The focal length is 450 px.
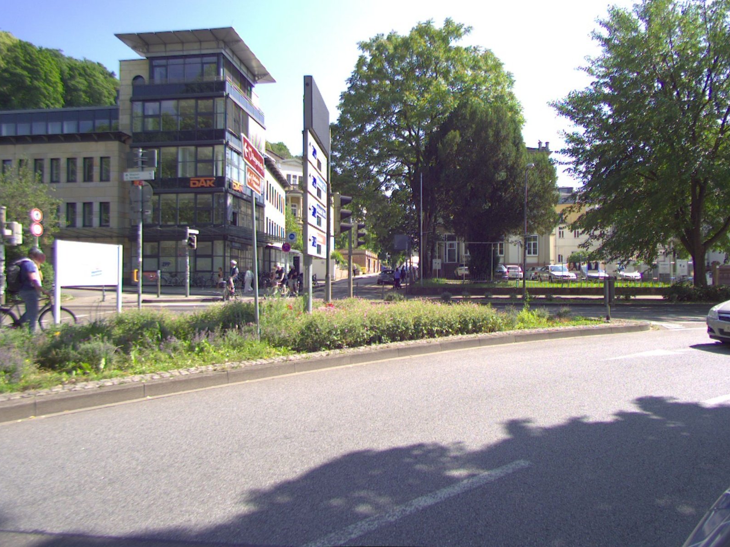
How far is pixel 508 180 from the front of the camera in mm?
29418

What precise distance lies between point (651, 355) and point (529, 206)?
2464cm

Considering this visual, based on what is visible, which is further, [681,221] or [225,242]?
[225,242]

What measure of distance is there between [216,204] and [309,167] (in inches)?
1016

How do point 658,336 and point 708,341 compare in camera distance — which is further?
point 658,336

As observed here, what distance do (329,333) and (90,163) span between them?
3796cm

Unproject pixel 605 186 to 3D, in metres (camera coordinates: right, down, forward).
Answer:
(12.12, -4.24, 22.50)

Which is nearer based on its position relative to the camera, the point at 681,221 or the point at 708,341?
the point at 708,341

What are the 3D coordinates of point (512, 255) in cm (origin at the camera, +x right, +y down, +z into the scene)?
(1619, -190, 4912)

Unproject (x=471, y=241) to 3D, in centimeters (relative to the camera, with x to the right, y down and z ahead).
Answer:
(678, -194, 2862)

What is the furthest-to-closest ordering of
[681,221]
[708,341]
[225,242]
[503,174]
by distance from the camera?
[225,242]
[503,174]
[681,221]
[708,341]

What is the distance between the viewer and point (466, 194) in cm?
2705

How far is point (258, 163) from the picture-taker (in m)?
8.31

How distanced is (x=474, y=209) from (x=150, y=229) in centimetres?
2293

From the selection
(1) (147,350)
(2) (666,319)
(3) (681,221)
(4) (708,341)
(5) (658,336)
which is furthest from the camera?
(3) (681,221)

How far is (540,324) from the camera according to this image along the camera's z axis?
1051 centimetres

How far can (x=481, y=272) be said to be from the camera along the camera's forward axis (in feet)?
99.3

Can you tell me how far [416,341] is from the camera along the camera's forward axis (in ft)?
27.5

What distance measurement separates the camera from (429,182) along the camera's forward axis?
101 feet

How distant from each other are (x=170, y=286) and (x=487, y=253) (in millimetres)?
22488

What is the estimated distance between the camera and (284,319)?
8.25 metres

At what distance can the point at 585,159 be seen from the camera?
22.2 meters

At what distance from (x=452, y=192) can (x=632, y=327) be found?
59.4 feet
